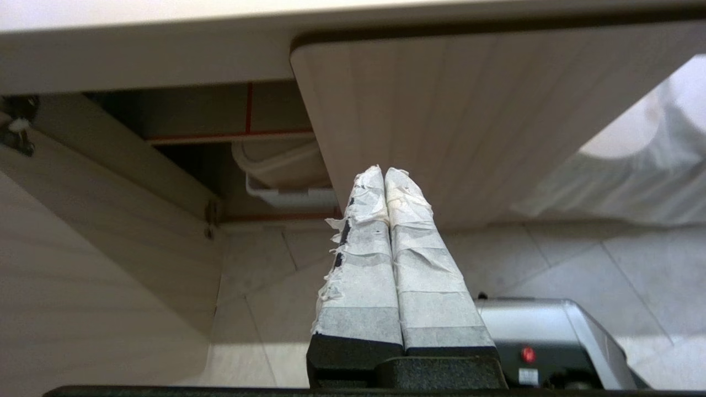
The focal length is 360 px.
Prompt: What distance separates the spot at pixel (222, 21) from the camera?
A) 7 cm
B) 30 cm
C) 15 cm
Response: B

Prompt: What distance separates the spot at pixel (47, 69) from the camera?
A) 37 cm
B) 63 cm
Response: A

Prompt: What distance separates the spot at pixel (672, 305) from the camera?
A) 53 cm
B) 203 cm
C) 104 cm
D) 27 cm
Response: C

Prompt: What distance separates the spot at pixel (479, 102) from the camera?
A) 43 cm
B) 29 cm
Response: A

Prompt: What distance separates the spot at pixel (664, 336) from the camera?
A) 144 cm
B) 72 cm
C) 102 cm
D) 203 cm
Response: C

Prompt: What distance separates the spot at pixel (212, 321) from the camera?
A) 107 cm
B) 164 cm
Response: A

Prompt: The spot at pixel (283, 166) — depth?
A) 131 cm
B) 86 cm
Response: B

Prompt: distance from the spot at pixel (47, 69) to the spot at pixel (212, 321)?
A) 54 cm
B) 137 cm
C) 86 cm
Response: C

